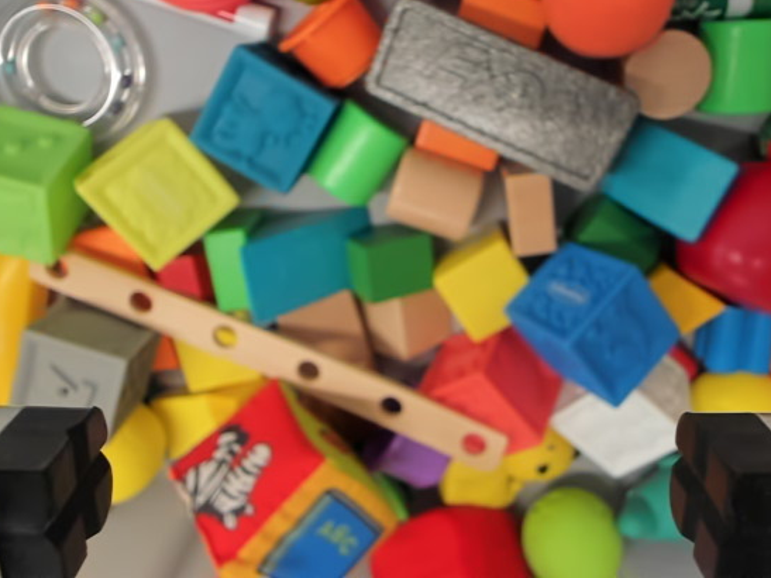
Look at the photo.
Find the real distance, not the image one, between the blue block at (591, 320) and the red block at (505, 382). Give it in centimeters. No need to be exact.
Roughly 7 centimeters.
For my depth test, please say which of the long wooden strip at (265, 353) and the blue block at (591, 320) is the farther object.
the long wooden strip
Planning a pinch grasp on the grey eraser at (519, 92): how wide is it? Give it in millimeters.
It's about 50 millimeters across.
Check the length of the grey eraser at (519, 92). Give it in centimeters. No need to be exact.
Somewhere around 13 centimeters.
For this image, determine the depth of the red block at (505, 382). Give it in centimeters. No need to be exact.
The camera is 39 centimeters from the red block at (505, 382).
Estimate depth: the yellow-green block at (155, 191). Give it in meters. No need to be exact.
The yellow-green block at (155, 191) sits about 0.36 meters away.
